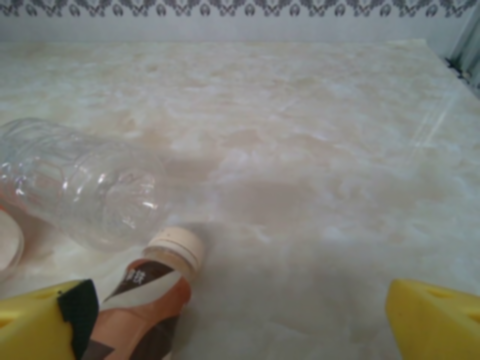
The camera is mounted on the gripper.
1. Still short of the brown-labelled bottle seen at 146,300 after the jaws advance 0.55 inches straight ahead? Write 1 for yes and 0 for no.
1
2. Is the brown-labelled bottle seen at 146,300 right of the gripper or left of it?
left
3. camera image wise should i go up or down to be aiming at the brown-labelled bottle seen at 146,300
down
